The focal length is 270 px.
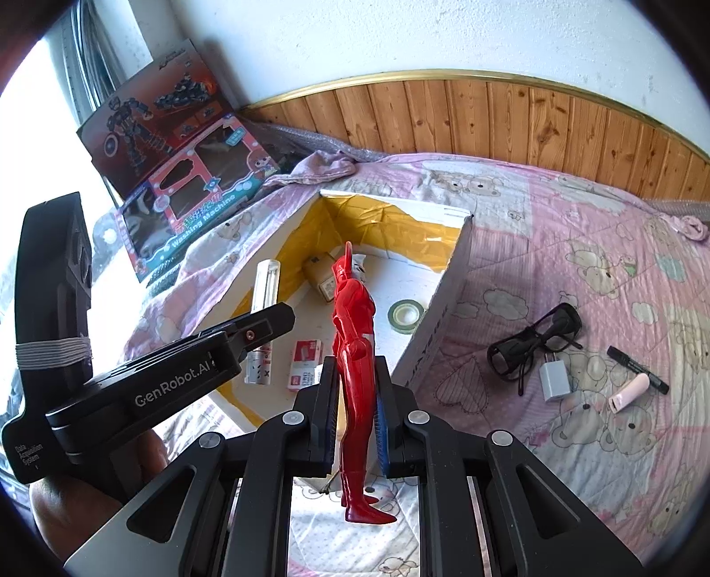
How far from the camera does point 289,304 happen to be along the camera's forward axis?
0.408 meters

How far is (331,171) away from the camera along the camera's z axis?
2.034 feet

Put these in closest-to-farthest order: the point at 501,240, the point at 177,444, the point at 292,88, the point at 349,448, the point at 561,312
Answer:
the point at 349,448, the point at 561,312, the point at 177,444, the point at 501,240, the point at 292,88

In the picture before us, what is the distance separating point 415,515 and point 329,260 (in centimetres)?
34.8

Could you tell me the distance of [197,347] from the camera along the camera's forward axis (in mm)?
88

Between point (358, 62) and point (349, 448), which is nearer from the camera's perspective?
point (349, 448)

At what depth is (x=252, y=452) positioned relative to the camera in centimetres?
6.2

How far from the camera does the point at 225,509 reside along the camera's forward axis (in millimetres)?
51

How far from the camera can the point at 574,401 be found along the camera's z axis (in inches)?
8.73

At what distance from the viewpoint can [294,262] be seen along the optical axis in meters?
0.393

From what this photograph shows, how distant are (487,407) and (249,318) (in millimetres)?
263

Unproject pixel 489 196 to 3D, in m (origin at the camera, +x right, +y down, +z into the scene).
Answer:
(0.275, -0.196, 0.473)

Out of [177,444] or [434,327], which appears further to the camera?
[177,444]

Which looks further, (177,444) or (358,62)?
(358,62)

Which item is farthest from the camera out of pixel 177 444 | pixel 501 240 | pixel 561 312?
pixel 501 240

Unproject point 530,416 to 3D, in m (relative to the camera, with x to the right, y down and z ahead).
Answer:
(0.200, 0.137, 0.235)

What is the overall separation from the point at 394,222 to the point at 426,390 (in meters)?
0.221

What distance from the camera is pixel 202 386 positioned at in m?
0.085

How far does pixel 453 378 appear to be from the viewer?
0.962ft

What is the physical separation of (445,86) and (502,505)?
0.652 meters

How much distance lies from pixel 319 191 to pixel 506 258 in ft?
0.999

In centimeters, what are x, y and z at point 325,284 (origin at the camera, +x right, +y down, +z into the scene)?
(-3.6, -1.4, 38.0)

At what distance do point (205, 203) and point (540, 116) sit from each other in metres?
0.820
